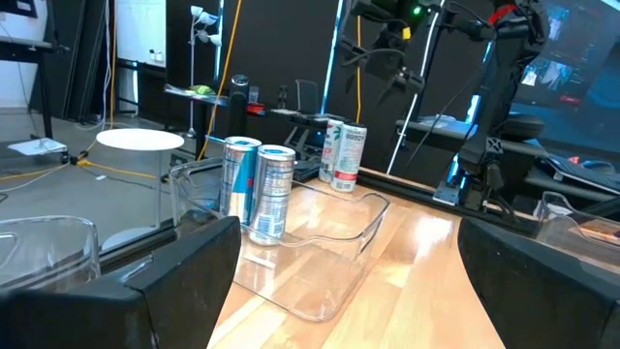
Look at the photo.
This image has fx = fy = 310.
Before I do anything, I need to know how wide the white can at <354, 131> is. 0.056 metres.
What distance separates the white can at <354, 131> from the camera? 0.683 metres.
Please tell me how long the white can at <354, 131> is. 0.158 metres.
